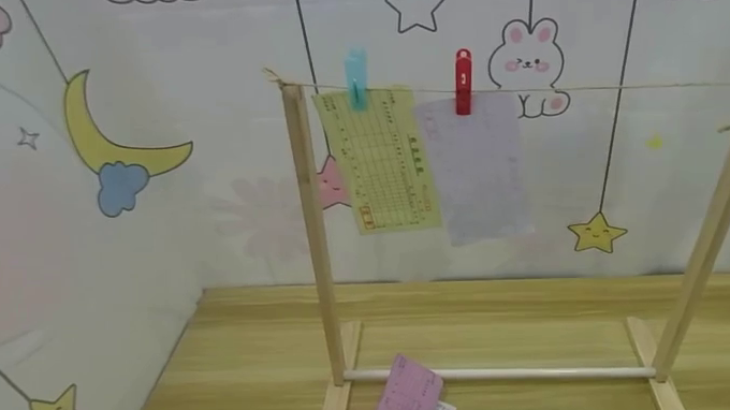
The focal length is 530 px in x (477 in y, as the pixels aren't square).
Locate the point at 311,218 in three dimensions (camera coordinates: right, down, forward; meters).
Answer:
(-0.050, 0.015, 0.522)

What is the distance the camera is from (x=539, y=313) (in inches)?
30.42

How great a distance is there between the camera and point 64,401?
610 mm

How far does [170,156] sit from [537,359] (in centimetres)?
59.9

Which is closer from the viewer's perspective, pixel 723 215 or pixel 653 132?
pixel 723 215

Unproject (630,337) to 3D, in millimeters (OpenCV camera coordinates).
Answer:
(376, 209, 693)

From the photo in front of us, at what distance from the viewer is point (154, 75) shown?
72.1 cm

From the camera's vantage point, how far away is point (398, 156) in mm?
481

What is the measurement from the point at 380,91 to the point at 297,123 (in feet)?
0.251

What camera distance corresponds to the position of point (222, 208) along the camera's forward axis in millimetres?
849

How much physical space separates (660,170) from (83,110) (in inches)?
29.69

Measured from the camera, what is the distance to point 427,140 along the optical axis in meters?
0.458

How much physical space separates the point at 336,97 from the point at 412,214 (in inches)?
5.71

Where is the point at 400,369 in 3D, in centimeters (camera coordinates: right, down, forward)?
(4.3, 22.3, 63.4)

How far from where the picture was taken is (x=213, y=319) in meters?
0.867

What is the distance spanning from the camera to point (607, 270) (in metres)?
0.806

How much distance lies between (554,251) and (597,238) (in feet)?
0.235

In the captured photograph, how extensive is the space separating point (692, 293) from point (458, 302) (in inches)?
14.71

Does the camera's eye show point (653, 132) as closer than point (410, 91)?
No

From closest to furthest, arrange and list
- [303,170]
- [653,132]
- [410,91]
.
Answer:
[410,91] → [303,170] → [653,132]

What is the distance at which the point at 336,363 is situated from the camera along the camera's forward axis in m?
0.669

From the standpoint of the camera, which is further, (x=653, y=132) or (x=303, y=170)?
(x=653, y=132)

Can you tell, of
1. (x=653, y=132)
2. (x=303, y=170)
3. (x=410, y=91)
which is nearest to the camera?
(x=410, y=91)
